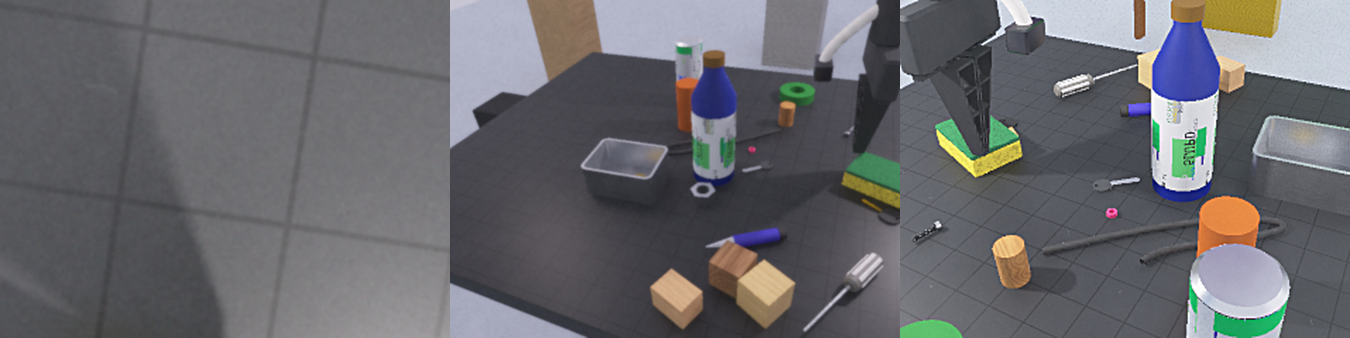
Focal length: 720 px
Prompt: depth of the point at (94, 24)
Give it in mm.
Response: 155

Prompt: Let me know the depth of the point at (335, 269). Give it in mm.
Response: 158

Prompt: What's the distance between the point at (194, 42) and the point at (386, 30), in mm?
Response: 42

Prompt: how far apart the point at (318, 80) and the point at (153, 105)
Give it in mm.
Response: 36

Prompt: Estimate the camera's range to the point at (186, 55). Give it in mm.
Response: 156

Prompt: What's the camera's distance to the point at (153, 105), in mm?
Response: 156

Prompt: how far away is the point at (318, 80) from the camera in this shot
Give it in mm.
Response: 156

